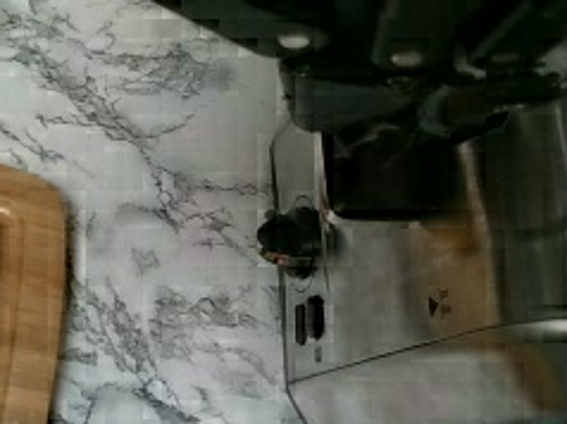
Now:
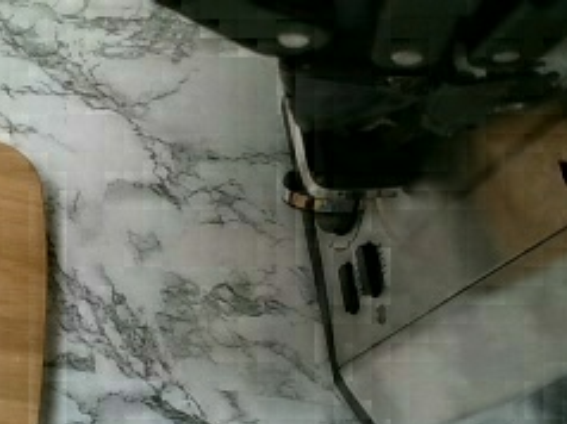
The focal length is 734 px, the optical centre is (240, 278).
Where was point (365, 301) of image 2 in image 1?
[309, 340]
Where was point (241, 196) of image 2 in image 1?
[229, 223]
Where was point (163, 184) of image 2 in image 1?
[165, 209]
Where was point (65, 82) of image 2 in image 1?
[90, 113]
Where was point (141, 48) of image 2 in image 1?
[157, 85]
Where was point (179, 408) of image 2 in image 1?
[161, 399]
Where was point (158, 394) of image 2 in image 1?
[145, 386]
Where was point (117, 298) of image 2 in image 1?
[119, 305]
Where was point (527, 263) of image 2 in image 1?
[408, 358]
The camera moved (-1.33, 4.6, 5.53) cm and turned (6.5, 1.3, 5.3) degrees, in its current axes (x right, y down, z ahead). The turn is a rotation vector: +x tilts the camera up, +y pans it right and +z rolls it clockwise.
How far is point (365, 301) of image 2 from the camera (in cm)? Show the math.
In image 1: (309, 340)
Lens distortion: small
Corrected for the turn = (309, 340) rotated by (-6.5, -1.3, -5.3) degrees = (303, 419)
Parallax in y = 419 - 301 = 118 px
Pixels from centre = 419 - 278 = 141 px
Depth = (focal length * move down - pixels from centre * move ahead) / parallax = (734 * 4.6 - 141 * 5.53) / 118 = (3376.4 - 779.73) / 118 = 2596.67 / 118 = 22.0 cm
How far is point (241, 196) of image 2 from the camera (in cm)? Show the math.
In image 1: (229, 223)
Lens distortion: small
Corrected for the turn = (229, 223) rotated by (-6.5, -1.3, -5.3) degrees = (211, 308)
Parallax in y = 308 - 196 = 112 px
Pixels from centre = 308 - 278 = 30 px
Depth = (focal length * move down - pixels from centre * move ahead) / parallax = (734 * 4.6 - 30 * 5.53) / 112 = (3376.4 - 165.9) / 112 = 3210.5 / 112 = 28.7 cm
